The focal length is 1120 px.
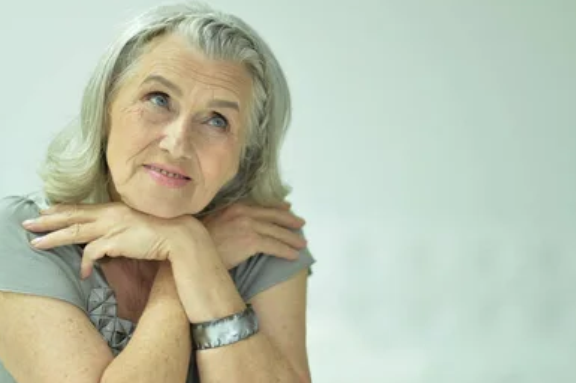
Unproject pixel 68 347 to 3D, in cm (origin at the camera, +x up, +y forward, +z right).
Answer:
(-19, 134, -26)

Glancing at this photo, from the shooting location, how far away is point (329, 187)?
154 inches

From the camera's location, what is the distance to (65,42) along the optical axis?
3924 millimetres

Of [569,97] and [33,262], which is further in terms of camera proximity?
[569,97]

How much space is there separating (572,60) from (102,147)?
2740 mm

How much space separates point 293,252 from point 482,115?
2.47 metres

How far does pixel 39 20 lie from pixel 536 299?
195 centimetres

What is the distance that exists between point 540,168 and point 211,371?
2.71 metres

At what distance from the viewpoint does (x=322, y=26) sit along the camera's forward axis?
3919mm

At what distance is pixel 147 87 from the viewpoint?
146 centimetres

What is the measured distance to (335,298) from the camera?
144 inches

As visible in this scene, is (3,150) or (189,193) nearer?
(189,193)

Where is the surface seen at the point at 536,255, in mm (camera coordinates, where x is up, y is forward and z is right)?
(-212, 3731, 826)

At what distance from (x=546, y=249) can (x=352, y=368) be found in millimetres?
821

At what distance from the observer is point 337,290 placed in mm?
3673

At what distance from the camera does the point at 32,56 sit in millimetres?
3924

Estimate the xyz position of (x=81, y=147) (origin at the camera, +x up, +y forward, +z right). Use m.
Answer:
(0.06, 1.51, -0.28)

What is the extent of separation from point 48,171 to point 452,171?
8.40 feet

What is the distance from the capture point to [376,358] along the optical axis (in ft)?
11.4

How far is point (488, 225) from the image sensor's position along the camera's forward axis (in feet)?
12.5

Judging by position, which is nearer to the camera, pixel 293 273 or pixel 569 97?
pixel 293 273
